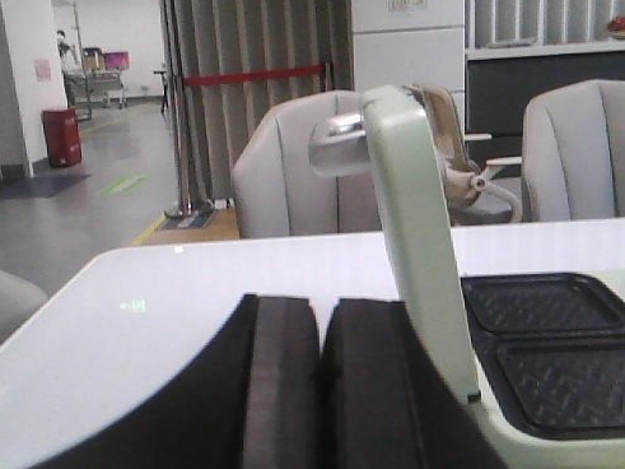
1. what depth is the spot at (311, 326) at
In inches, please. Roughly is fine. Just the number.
4
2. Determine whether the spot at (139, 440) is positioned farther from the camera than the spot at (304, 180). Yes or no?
no
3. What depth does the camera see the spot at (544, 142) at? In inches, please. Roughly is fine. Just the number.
52
